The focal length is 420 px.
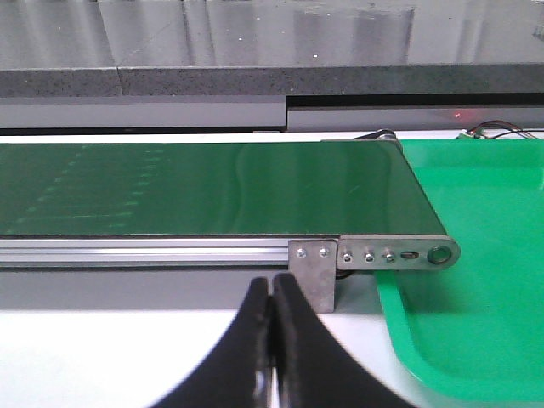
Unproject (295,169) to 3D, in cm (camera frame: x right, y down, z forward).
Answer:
(2.3, -2.1, 36.4)

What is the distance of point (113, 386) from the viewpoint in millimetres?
267

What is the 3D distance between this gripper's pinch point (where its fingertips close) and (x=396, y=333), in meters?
0.174

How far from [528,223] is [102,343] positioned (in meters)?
0.385

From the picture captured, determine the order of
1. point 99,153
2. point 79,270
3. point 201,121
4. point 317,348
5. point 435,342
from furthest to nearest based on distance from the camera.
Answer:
1. point 201,121
2. point 99,153
3. point 79,270
4. point 435,342
5. point 317,348

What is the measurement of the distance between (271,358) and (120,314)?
26.4cm

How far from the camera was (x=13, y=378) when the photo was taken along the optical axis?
27.3 centimetres

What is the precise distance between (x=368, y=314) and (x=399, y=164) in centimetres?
13.3

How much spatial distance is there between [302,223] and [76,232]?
0.513 ft

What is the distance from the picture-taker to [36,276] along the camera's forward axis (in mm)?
355

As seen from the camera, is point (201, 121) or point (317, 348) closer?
point (317, 348)

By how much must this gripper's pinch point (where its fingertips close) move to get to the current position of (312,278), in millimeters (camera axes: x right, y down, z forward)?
(28, 28, 180)

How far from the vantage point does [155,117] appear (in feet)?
1.922

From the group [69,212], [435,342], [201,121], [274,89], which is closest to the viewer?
[435,342]

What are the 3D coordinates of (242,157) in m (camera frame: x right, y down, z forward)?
(-0.024, -0.033, 0.384)

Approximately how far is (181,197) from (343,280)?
14.8 cm

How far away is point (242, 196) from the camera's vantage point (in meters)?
0.327

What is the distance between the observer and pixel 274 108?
0.579 metres

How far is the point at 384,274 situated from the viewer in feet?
1.002

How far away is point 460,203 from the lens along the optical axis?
43.2cm

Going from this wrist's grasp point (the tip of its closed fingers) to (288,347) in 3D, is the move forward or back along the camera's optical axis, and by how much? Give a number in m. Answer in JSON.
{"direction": "back", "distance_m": 0.037}

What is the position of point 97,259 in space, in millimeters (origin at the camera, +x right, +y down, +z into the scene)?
(-121, 46, 295)

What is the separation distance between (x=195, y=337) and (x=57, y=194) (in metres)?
0.158

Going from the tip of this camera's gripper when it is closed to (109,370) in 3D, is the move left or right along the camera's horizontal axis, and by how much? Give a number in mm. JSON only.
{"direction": "left", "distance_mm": 108}

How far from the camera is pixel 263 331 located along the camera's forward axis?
8.4 centimetres

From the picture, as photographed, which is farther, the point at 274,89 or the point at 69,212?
the point at 274,89

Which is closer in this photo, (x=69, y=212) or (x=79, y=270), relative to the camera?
(x=69, y=212)
